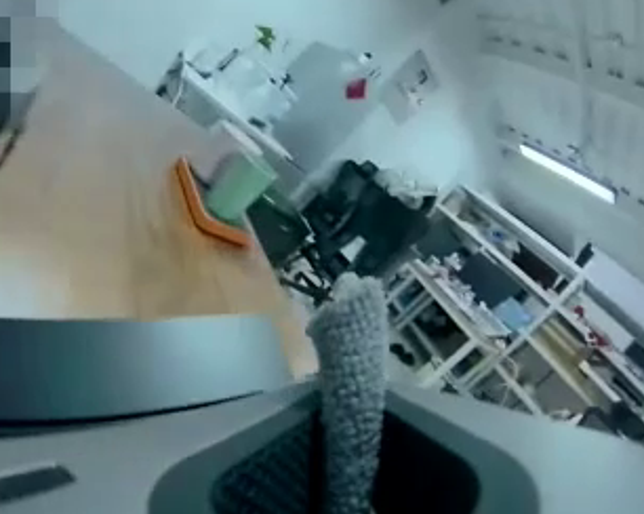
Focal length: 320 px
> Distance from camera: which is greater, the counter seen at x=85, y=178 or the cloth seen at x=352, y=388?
counter
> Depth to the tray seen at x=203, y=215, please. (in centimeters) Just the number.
42.5
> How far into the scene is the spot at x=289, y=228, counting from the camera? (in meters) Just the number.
2.372
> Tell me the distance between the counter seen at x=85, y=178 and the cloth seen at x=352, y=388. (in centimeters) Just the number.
36.0
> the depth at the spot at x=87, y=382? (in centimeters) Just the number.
10.8
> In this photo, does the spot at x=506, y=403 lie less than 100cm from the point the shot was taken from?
No.
